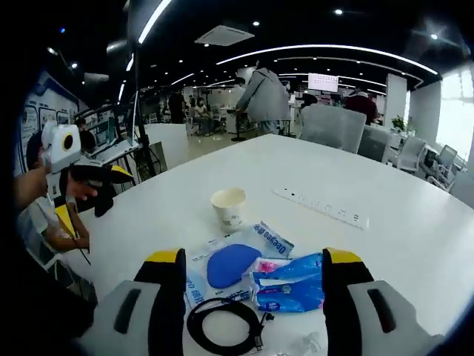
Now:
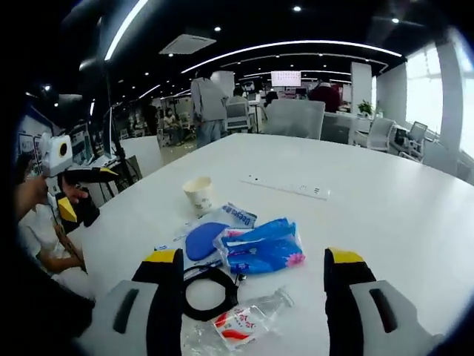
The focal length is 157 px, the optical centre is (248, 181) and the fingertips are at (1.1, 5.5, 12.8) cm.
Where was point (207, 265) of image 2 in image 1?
[231, 297]
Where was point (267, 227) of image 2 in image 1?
[306, 264]
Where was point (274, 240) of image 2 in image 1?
[311, 280]
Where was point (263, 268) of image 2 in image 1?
[294, 307]
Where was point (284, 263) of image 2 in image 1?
[317, 305]
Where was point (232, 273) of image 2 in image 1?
[260, 310]
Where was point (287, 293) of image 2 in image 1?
[316, 341]
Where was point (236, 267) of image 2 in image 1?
[266, 306]
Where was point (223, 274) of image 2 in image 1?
[248, 309]
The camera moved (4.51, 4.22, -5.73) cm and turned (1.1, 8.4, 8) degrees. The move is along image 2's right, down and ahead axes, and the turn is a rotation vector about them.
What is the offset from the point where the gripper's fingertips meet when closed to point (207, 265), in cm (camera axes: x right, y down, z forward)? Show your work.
In image 1: (231, 297)
Lens distortion: too large to triangulate
Estimated depth ≈ 25.5 cm
Right of the camera ≈ -7.5 cm
Down from the camera ≈ 15.6 cm
Offset = (right, down, depth) - fingertips = (-7.5, 15.6, 25.5) - (1.1, 5.5, 12.8) = (-8.6, 10.1, 12.7) cm
Between the fingers? no
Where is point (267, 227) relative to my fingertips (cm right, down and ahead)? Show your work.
In image 1: (306, 264)
Lens distortion: too large to triangulate
Estimated depth ≈ 27.7 cm
Right of the camera ≈ 3.5 cm
Down from the camera ≈ 8.4 cm
Offset = (right, down, depth) - fingertips = (3.5, 8.4, 27.7) - (1.1, 5.5, 12.8) = (2.4, 2.9, 14.9) cm
Between the fingers? no
